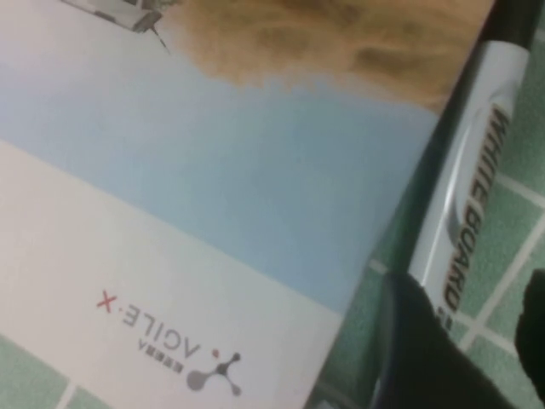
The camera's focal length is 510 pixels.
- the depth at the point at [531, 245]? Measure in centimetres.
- 15.3 cm
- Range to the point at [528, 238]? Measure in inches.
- 6.0 in
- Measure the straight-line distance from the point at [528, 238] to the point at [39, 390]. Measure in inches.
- 6.4 in
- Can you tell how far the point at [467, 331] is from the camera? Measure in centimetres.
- 15.7 cm
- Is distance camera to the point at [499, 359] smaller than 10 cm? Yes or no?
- no
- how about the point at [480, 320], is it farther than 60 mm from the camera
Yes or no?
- yes
